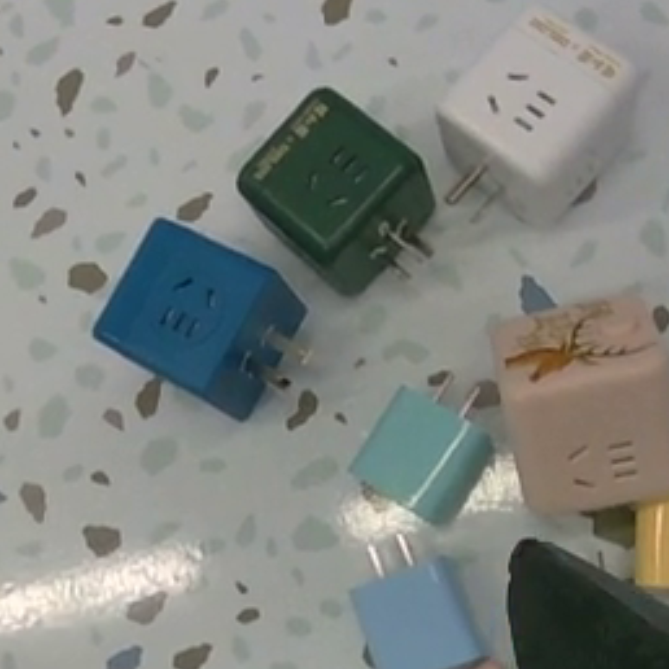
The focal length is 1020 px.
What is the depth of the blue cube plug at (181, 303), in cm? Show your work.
Real size ~ 7.6 cm
Opposite edges: (126, 273), (280, 358)
Size in pixels = sqrt((280 - 126)**2 + (358 - 273)**2) = 176 px
Distance = focal length * real size / size in pixels = 1020 * 7.6 / 176 = 44.0 cm
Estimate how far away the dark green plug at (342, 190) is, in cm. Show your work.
Real size ~ 7.5 cm
Opposite edges: (279, 128), (404, 252)
Size in pixels = sqrt((404 - 279)**2 + (252 - 128)**2) = 176 px
Distance = focal length * real size / size in pixels = 1020 * 7.5 / 176 = 43.5 cm
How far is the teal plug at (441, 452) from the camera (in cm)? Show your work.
Real size ~ 4.4 cm
Opposite edges: (381, 417), (477, 473)
Size in pixels = sqrt((477 - 381)**2 + (473 - 417)**2) = 111 px
Distance = focal length * real size / size in pixels = 1020 * 4.4 / 111 = 40.4 cm
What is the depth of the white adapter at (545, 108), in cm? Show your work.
Real size ~ 6.7 cm
Opposite edges: (481, 182), (602, 44)
Size in pixels = sqrt((602 - 481)**2 + (182 - 44)**2) = 184 px
Distance = focal length * real size / size in pixels = 1020 * 6.7 / 184 = 37.1 cm
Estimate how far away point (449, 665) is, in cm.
38.8
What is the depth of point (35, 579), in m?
0.479
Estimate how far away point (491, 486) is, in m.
0.420
